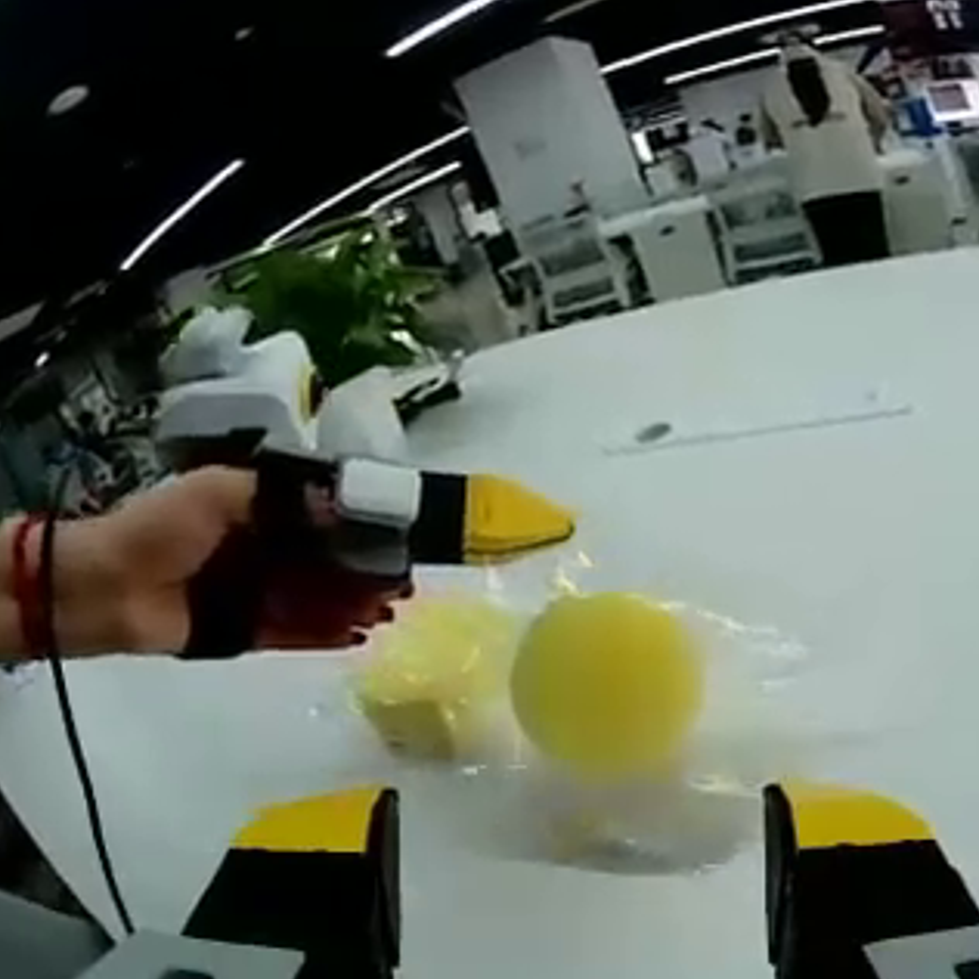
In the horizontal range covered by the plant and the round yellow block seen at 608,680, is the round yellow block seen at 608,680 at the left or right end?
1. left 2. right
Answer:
2
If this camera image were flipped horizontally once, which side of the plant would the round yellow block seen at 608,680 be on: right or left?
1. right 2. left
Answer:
2
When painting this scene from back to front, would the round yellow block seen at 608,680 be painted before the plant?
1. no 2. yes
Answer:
1
